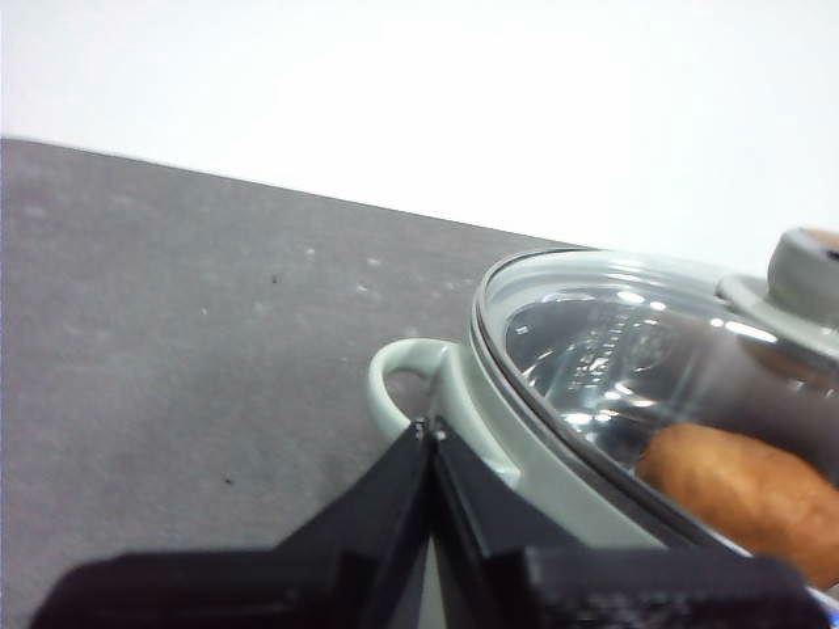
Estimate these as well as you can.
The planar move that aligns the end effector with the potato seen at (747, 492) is 12.5 cm to the right and 7.6 cm down.
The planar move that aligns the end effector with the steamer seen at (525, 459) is 2.7 cm to the right and 2.4 cm down.
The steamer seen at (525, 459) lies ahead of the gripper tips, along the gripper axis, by 2.7 cm.
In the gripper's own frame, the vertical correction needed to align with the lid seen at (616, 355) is 6.1 cm down.
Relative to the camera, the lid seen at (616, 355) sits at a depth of 32.2 cm.
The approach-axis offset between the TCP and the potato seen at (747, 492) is 8.1 cm.
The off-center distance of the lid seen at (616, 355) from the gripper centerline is 10.1 cm to the right.
